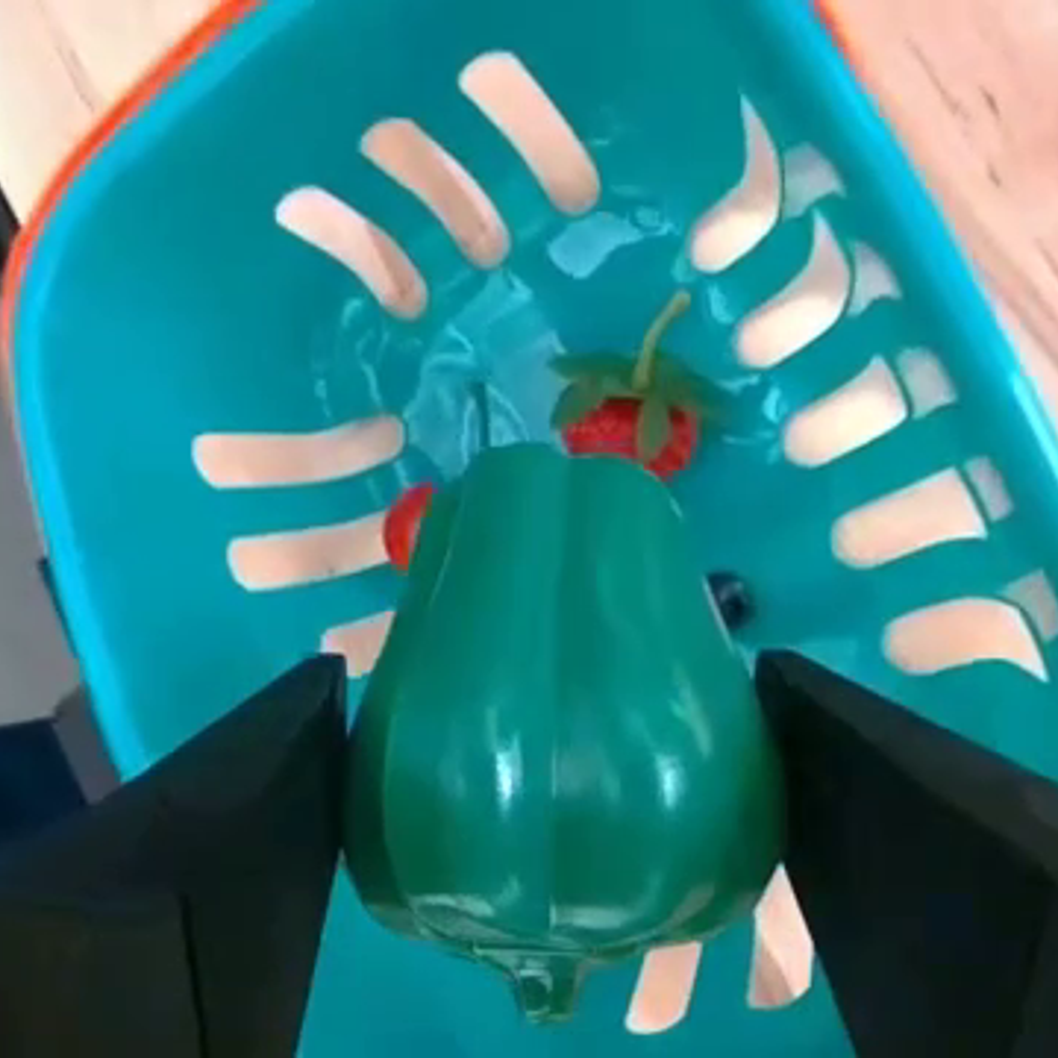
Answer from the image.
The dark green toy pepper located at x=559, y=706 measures 4.1cm across.
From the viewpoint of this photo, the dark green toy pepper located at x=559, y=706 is 8.6cm away.
